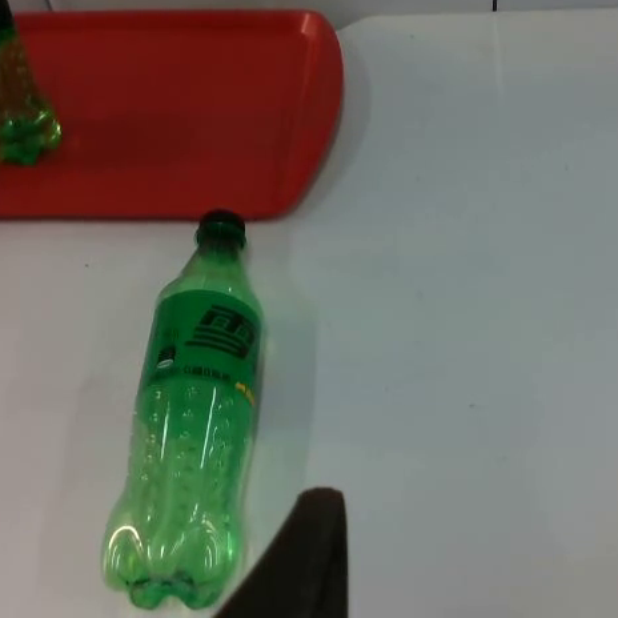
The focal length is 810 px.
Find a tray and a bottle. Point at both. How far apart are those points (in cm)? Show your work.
Tray: pixel (193, 112), depth ≈ 64.7 cm
Bottle: pixel (173, 528), depth ≈ 37.9 cm
Difference across the image ≈ 26.7 cm
Depth difference = 64.7 − 37.9 = 26.8 cm
Straight-line distance = √(difference across the image² + depth difference²) = √(26.7² + 26.8²) = 37.8 cm
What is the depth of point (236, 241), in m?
0.51
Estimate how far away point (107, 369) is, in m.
0.49
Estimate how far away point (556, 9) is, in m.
0.74
